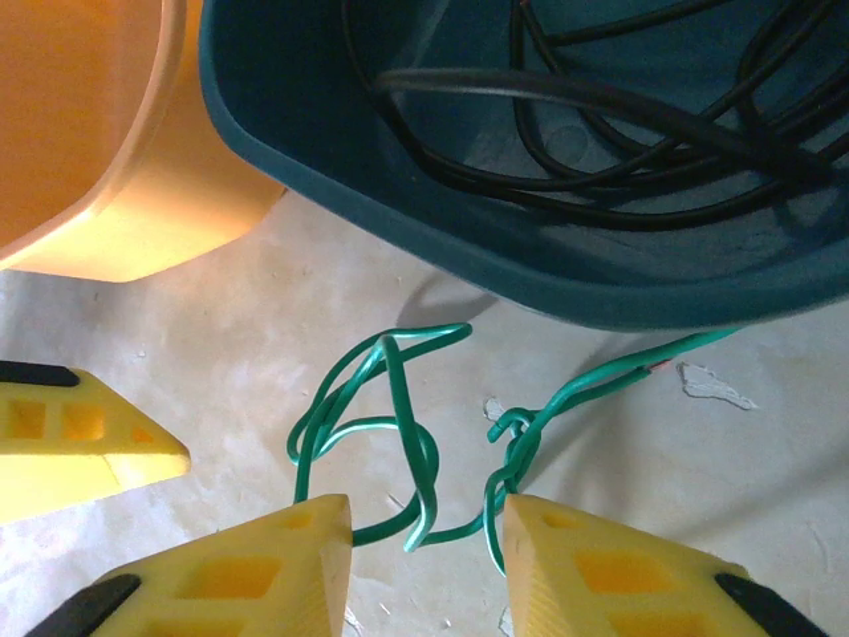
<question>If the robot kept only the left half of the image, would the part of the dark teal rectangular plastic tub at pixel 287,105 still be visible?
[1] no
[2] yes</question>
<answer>2</answer>
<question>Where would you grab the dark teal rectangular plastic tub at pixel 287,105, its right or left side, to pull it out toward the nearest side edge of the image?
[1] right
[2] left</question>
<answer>2</answer>
